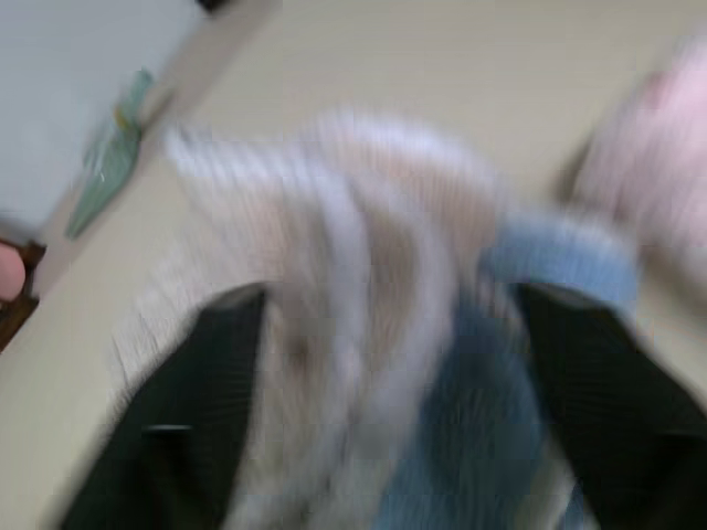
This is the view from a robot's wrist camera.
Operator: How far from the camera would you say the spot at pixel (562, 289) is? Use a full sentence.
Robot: The spot at pixel (562, 289) lies at roughly 0.086 metres from the camera.
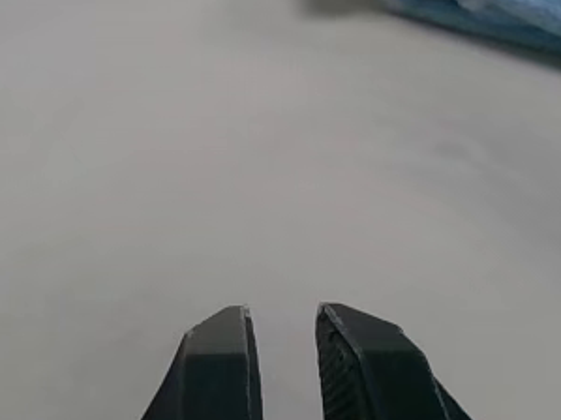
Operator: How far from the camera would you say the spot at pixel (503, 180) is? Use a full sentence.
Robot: The spot at pixel (503, 180) lies at roughly 0.261 metres from the camera.
